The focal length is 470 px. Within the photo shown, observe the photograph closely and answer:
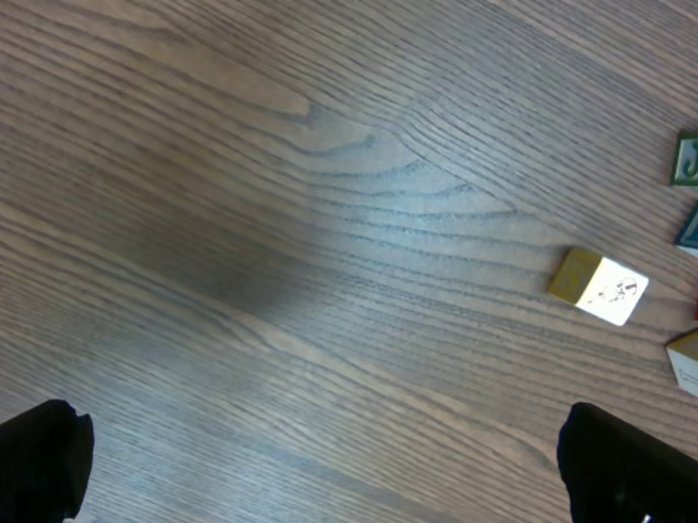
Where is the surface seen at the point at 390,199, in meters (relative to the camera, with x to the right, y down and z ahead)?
(0.023, -0.035, 0.270)

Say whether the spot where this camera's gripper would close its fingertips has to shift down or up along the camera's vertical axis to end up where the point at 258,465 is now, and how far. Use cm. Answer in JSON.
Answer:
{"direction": "down", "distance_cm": 9.3}

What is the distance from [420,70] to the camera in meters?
0.260

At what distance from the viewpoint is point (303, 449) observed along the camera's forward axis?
292mm

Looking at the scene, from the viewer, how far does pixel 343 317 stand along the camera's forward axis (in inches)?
11.00

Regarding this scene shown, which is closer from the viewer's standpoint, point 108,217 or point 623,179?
point 108,217

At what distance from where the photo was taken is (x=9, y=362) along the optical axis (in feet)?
0.840

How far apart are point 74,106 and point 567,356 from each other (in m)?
0.321

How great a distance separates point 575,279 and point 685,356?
9.1 centimetres

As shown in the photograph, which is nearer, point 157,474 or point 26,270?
point 26,270

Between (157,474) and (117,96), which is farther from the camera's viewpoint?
(157,474)

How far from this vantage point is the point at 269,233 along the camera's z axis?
264 millimetres

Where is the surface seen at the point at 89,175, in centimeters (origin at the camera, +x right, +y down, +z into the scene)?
(-14.1, -4.7, 24.4)

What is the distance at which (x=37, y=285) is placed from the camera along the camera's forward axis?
0.821 feet

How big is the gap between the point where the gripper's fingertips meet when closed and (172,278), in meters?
0.191

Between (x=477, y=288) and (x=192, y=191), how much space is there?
0.174 metres

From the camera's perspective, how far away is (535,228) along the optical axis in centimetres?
28.6

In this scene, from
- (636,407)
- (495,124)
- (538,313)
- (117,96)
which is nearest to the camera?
(117,96)

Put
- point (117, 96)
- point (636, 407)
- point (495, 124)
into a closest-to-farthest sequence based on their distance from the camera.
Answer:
point (117, 96) < point (495, 124) < point (636, 407)

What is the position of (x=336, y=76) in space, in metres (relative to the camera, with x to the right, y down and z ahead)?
(-0.007, -0.100, 0.254)

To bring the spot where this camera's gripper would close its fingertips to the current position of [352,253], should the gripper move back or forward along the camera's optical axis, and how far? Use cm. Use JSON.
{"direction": "forward", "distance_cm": 17.8}

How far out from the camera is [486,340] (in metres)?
0.295

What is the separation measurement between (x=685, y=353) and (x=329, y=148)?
24.5 centimetres

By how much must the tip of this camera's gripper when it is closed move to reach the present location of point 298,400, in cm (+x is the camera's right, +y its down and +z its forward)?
(-2.2, 5.0, 19.0)

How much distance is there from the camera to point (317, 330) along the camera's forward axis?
0.279 m

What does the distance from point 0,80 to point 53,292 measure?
0.115 metres

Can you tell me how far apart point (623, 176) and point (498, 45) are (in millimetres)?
106
